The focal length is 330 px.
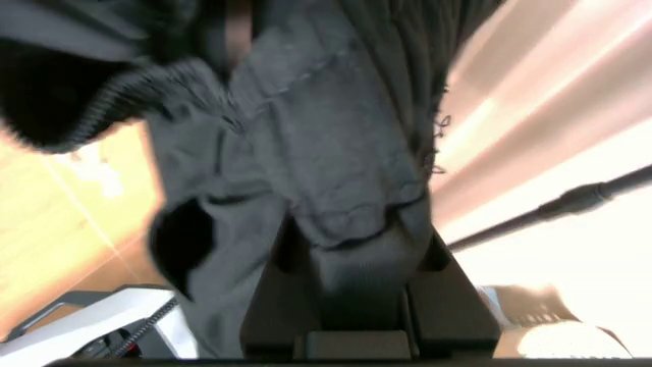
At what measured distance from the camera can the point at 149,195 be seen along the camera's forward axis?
115.7 cm

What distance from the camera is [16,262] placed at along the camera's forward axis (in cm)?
99.2

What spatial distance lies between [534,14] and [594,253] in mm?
519

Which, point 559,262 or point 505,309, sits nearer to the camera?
point 559,262

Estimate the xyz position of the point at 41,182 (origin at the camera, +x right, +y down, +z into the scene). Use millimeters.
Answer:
(-959, 2, 1093)

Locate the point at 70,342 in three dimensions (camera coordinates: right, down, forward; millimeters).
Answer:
(-584, 367, 742)

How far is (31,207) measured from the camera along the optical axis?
1.058 m

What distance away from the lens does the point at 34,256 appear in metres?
1.010

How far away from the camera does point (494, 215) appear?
0.861 metres

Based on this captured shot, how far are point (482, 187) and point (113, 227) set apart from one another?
1.155 meters

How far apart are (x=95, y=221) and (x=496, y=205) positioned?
1231 mm

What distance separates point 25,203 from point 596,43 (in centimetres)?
152.5

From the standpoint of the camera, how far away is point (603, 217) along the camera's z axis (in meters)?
0.664

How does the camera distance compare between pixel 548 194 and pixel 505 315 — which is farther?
pixel 505 315

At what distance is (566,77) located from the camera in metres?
0.564

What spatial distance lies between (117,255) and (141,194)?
21.9 centimetres

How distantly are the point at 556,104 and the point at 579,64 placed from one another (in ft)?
0.301

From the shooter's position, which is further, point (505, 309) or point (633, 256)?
point (505, 309)

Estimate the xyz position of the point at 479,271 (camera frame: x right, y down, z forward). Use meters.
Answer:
(0.525, 0.303, 1.112)

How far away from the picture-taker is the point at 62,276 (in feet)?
3.308

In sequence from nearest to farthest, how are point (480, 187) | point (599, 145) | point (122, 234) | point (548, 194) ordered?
point (599, 145)
point (548, 194)
point (480, 187)
point (122, 234)

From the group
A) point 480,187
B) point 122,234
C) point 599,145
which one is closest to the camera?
point 599,145

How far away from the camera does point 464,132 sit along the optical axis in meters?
0.752
